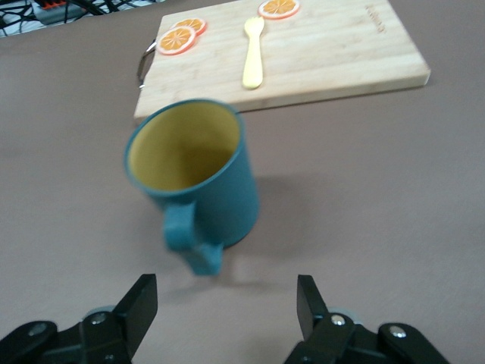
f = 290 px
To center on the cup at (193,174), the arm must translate left.
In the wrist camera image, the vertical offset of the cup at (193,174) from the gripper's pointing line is 6 cm up.
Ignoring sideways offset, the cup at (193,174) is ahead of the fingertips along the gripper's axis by 12 cm.
